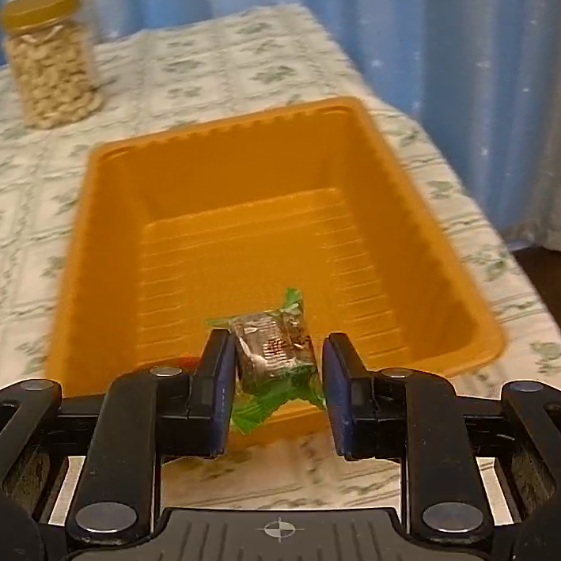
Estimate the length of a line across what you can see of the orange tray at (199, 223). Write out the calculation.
Physical size ≈ 21.7 cm
Edges: (69, 252), (443, 234)
Apparent size = √((443 - 69)² + (252 - 234)²) = 374 px
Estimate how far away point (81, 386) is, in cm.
27.6
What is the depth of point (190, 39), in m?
0.798
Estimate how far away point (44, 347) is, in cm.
36.6
